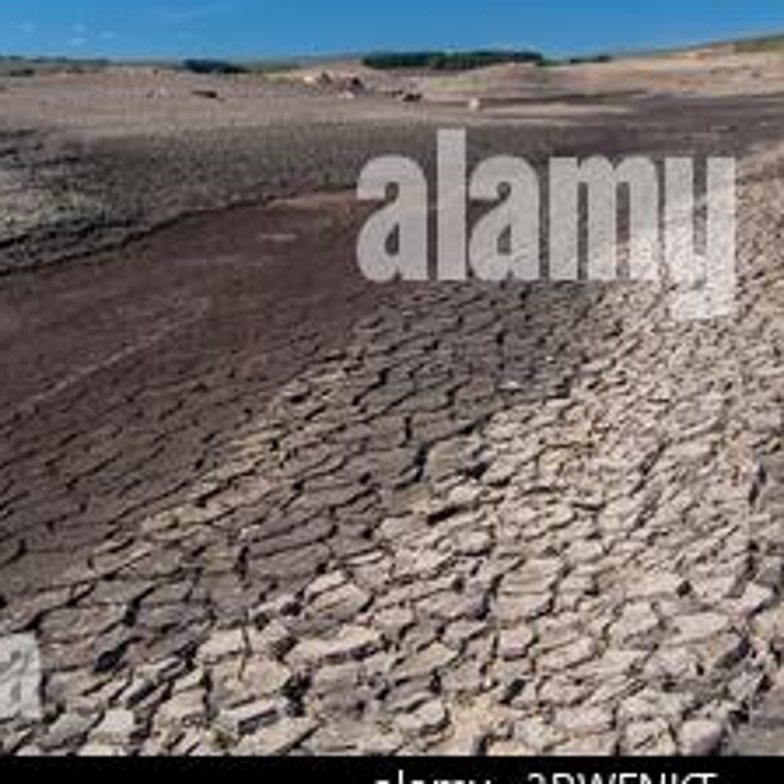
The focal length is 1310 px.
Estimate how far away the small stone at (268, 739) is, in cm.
506.6
